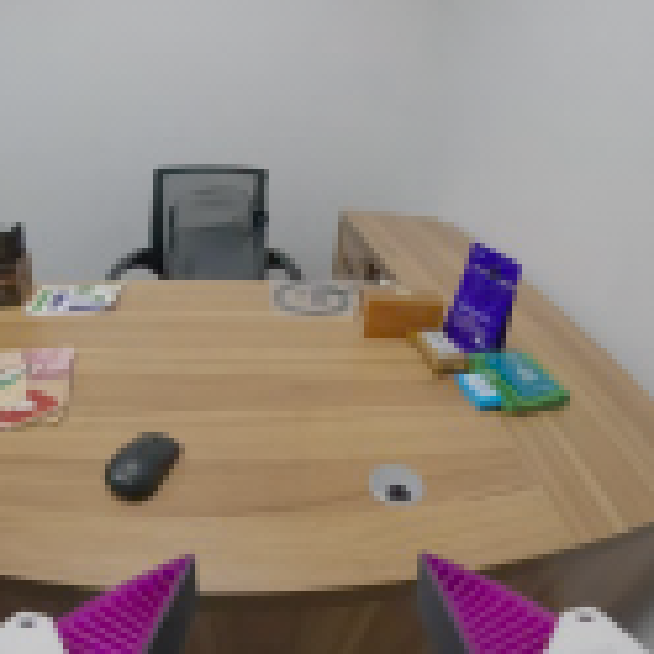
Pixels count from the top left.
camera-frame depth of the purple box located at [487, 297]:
82 cm.
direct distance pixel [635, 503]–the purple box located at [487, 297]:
45 cm.
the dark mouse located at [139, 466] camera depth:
46 cm.
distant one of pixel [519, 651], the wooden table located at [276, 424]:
The wooden table located at [276, 424].
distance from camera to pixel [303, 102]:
186 cm.
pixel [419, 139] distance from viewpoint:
202 cm.
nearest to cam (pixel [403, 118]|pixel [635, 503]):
Pixel [635, 503].
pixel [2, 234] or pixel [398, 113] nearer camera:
Pixel [2, 234].
